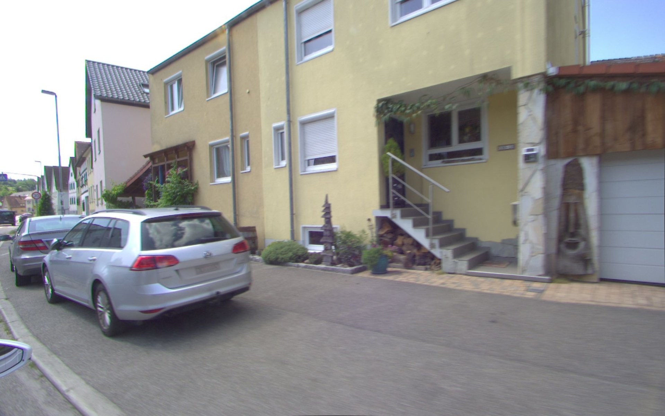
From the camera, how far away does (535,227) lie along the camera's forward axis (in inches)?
221

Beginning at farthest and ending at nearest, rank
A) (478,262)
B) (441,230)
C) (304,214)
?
(304,214), (441,230), (478,262)

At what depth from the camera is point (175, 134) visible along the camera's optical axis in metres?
13.0

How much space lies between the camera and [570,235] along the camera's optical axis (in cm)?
551

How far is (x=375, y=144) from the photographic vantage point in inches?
290

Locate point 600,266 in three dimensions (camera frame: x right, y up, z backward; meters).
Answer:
(4.24, -0.79, -5.39)

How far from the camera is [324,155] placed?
27.7ft

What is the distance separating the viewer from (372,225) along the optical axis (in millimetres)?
7526

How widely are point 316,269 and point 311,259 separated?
1.58ft

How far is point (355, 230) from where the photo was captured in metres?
7.83

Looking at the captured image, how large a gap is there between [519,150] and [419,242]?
107 inches

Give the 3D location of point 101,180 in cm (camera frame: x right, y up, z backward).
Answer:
(-1357, 190, -1994)

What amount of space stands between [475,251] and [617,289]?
260 cm

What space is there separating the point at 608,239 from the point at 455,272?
2.39 m

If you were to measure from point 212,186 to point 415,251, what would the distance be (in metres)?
7.44

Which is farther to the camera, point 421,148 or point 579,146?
point 421,148

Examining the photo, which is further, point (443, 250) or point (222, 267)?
point (443, 250)

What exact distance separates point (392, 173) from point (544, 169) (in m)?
2.76

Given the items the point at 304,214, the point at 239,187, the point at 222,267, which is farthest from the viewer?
the point at 239,187

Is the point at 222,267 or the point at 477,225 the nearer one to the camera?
the point at 222,267

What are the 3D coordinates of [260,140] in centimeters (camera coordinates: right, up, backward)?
(-208, 203, -980)

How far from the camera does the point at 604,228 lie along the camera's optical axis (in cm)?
548

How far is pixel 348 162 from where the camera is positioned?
787cm
